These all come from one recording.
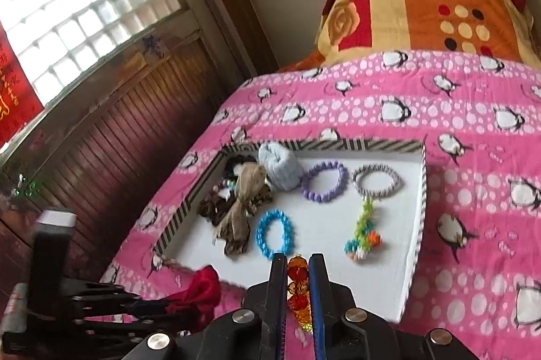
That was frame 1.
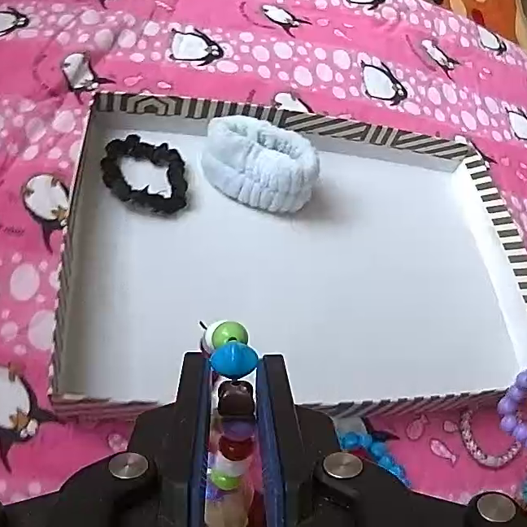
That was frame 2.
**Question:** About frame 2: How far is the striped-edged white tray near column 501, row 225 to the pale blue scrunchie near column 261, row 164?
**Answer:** Around 0.21m.

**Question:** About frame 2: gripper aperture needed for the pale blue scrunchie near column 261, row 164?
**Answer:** Around 0.08m.

